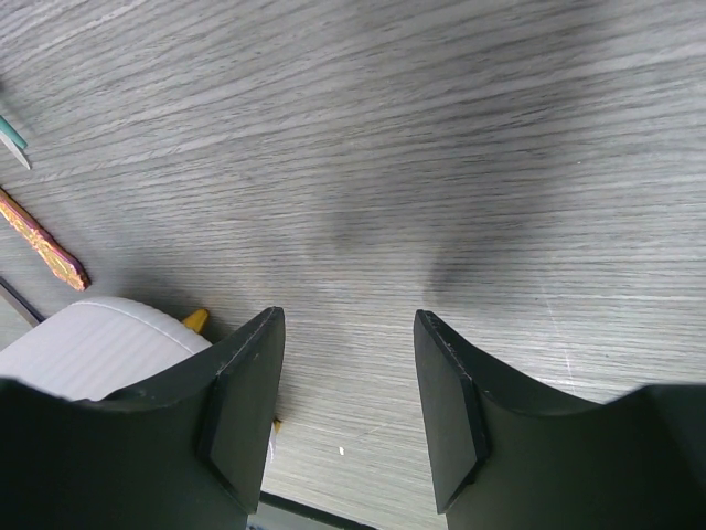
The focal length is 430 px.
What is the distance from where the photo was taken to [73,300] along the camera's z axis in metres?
0.279

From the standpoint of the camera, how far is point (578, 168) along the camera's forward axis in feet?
0.360

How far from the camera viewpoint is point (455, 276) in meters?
0.146

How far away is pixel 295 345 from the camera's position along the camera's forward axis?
8.14 inches

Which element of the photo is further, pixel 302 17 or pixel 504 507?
pixel 302 17

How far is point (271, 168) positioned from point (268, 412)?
0.080 metres

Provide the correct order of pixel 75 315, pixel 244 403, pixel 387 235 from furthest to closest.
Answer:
pixel 75 315
pixel 387 235
pixel 244 403

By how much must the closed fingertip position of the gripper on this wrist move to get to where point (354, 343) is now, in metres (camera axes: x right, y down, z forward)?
(0.003, 0.017, 0.039)

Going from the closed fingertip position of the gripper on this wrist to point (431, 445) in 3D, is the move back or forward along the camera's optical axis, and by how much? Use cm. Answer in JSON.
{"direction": "back", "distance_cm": 3.5}

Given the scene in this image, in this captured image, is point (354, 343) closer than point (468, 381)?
No

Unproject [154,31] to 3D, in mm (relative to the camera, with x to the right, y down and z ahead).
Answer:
(-63, -73, 135)

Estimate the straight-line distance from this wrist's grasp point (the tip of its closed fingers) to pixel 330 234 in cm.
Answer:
3.0

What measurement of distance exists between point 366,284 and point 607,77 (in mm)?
99

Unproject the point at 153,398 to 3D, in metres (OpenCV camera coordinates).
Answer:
(-0.033, 0.022, 0.070)

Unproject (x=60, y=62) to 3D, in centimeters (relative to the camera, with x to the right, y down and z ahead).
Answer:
(-10.9, -7.5, 15.9)

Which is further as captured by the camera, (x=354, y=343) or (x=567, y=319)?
(x=354, y=343)

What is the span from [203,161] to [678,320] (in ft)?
0.536

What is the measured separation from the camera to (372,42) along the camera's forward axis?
11.1 centimetres

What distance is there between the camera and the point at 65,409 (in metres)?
0.043

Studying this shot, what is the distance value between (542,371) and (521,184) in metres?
0.074

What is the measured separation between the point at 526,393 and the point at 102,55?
16.9cm

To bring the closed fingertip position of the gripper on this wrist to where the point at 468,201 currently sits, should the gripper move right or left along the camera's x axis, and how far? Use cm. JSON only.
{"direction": "right", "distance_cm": 3.6}

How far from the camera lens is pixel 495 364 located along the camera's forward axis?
0.094 m

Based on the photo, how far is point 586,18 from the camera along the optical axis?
0.299 feet

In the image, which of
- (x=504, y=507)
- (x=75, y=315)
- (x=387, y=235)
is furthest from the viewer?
(x=75, y=315)

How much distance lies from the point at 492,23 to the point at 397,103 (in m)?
0.030

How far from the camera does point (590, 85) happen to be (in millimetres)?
98
